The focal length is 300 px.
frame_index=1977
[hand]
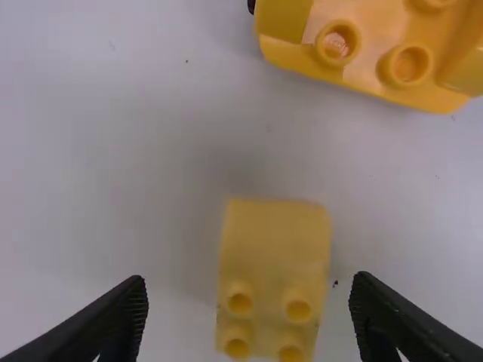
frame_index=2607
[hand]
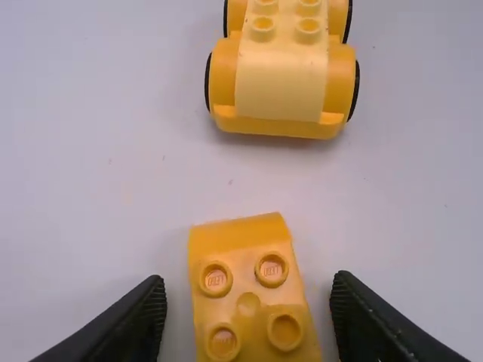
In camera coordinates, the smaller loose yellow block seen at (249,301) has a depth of 8 centimetres.
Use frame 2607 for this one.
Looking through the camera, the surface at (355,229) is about 11 centimetres away.
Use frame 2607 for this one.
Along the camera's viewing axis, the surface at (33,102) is 15 centimetres out.
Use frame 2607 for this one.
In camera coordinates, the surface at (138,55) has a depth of 16 centimetres.
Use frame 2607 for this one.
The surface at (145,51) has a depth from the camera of 16 centimetres.
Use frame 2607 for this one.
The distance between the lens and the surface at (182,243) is 11 centimetres.
